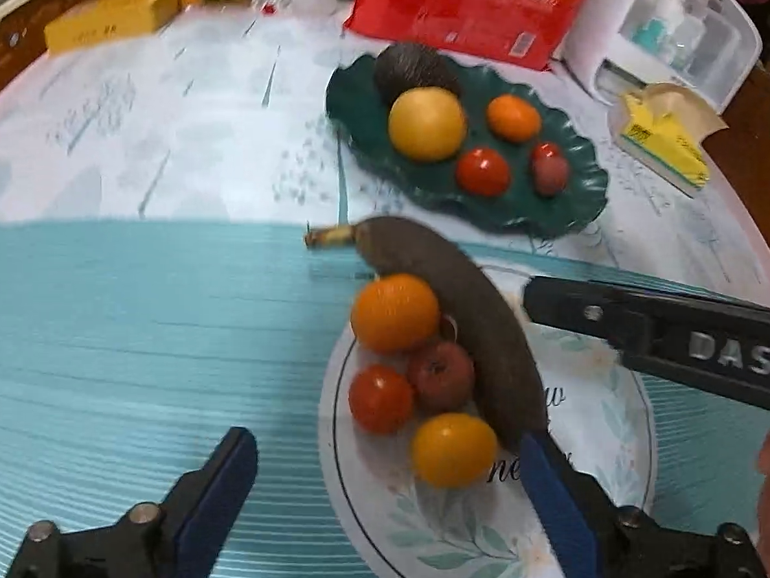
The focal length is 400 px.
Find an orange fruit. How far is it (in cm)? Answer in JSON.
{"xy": [394, 315], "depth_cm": 16.5}
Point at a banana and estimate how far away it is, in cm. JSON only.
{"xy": [394, 245], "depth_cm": 19.1}
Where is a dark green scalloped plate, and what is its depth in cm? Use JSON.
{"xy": [354, 104], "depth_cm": 27.0}
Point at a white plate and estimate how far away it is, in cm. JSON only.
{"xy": [469, 554], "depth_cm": 15.3}
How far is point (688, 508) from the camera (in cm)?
18.1
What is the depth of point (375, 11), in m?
0.343
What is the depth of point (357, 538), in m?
0.149
